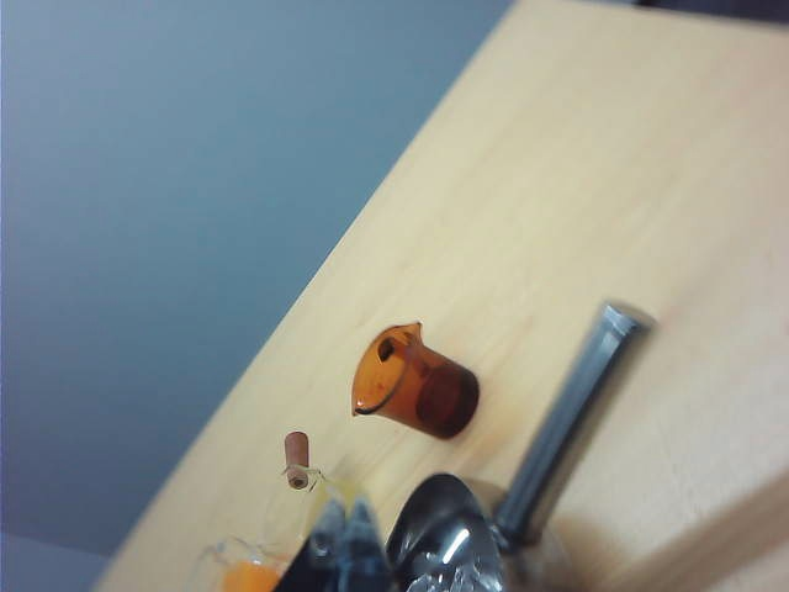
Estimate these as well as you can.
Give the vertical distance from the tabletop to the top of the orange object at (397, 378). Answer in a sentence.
Measured up from the tabletop, the highest point of the orange object at (397, 378) is at 6.2 centimeters.
